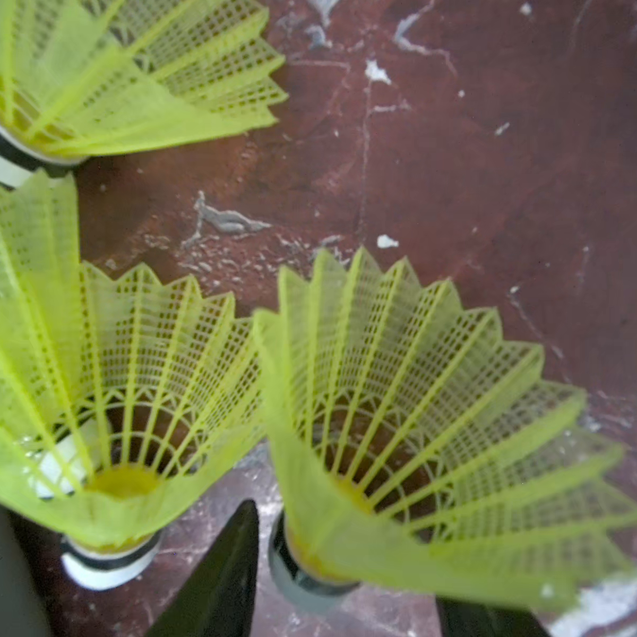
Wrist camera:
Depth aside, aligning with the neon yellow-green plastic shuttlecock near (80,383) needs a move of 75 mm left and 26 mm up.
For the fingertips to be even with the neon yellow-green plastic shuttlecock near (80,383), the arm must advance 20 mm.
